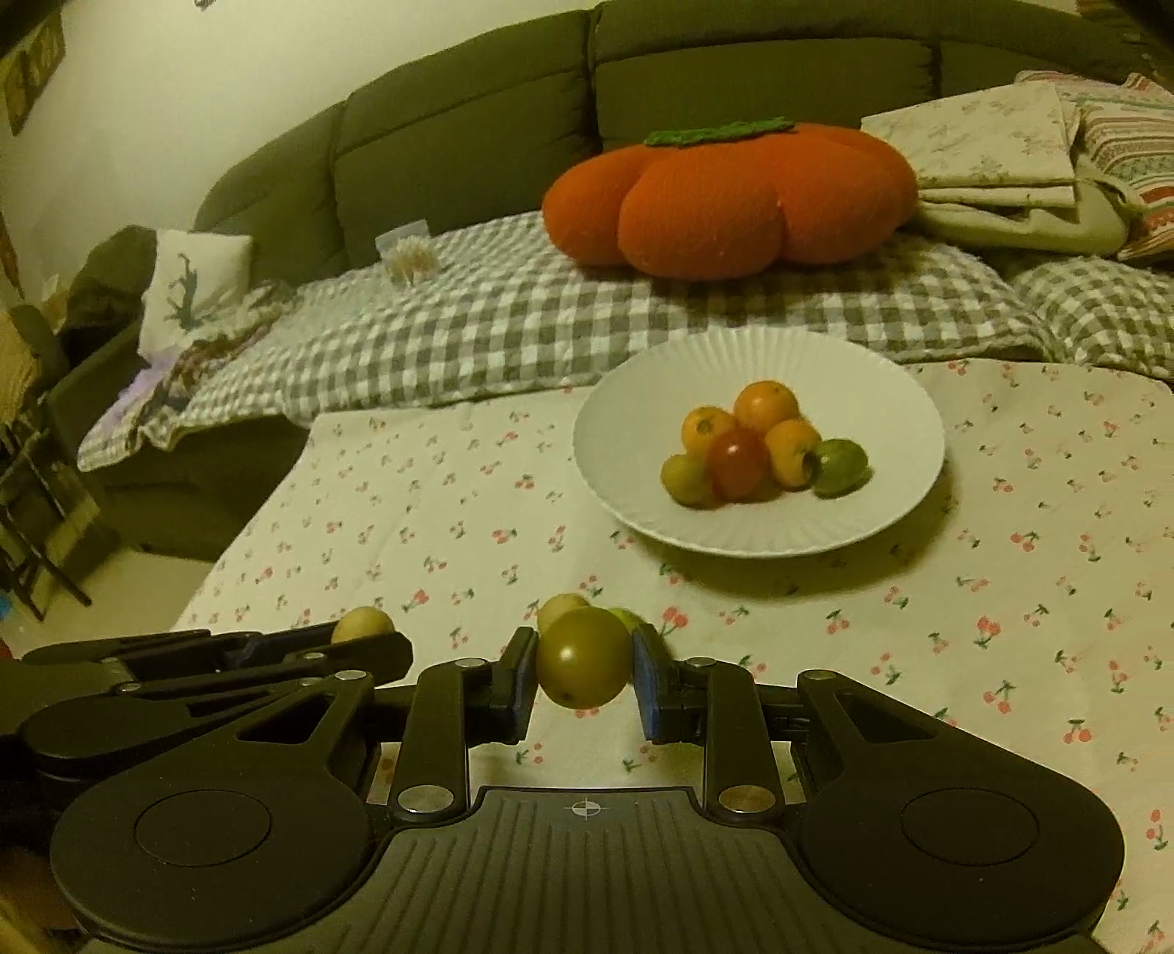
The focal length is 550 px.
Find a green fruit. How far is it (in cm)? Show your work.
Position in the image: (585, 650)
Opposite edges: (584, 607), (584, 708)
Apparent size = 708 - 607 = 101 px
Physical size ~ 2.5 cm
Distance from the camera = focal length * physical size / apparent size = 550 * 2.5 / 101 = 13.6 cm
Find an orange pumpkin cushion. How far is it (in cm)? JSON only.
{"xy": [808, 194], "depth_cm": 33.1}
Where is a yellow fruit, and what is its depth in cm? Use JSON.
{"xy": [792, 439], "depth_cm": 27.5}
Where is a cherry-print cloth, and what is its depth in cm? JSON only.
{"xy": [1012, 610], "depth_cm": 19.6}
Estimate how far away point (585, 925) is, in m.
0.039
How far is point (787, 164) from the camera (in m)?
0.338
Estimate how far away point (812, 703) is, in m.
0.080
